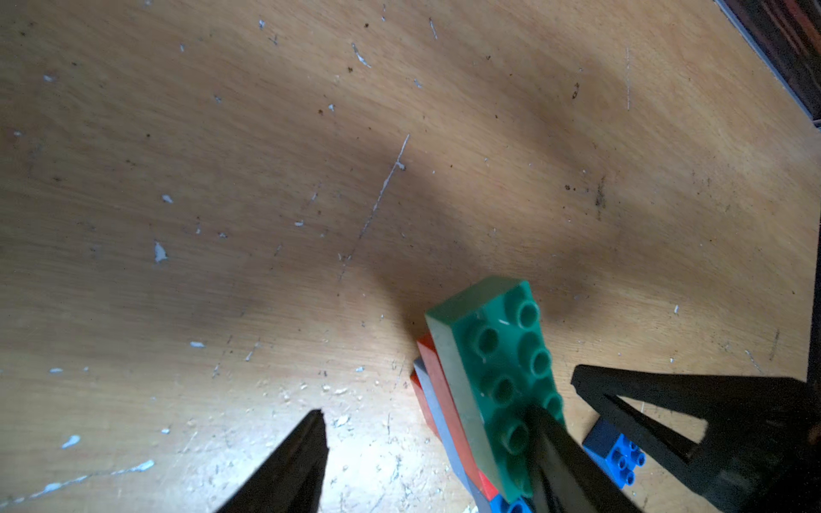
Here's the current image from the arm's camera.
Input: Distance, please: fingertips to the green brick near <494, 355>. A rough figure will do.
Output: 3 cm
